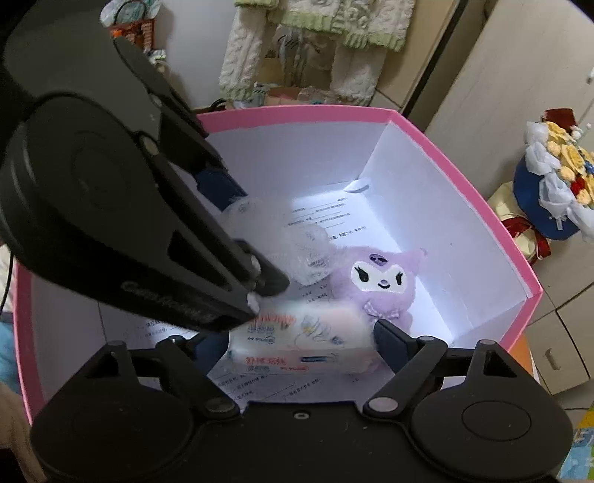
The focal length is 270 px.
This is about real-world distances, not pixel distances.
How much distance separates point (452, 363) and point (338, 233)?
0.193m

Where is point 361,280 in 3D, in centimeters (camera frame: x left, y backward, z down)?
(-4.5, -20.0, 1.3)

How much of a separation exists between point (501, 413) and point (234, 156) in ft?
0.667

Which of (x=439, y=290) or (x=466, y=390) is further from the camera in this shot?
(x=439, y=290)

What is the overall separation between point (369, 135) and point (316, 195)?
8.4 cm

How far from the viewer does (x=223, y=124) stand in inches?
6.21

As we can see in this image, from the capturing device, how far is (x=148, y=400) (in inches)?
2.06

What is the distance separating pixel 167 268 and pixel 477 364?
0.090m

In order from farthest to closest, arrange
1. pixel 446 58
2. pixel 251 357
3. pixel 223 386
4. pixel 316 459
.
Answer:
pixel 446 58 > pixel 223 386 > pixel 251 357 > pixel 316 459

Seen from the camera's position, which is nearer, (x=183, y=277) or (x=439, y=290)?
(x=183, y=277)

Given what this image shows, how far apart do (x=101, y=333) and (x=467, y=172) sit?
0.895 m

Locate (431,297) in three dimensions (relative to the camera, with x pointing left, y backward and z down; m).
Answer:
(-0.127, -0.245, 0.034)

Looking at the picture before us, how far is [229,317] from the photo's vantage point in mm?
85

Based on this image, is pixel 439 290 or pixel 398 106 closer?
pixel 439 290

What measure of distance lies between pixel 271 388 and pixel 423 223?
18.9 cm

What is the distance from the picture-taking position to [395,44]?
639 mm

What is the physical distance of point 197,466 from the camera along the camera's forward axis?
0.037 m

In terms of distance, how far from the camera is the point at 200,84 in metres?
1.153

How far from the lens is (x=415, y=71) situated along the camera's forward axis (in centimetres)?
73.9

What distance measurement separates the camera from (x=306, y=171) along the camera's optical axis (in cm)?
24.0

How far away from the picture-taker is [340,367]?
13.0 cm

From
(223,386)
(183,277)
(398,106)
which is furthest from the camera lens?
(398,106)

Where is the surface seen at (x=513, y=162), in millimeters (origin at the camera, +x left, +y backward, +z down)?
(-584, -551, -272)
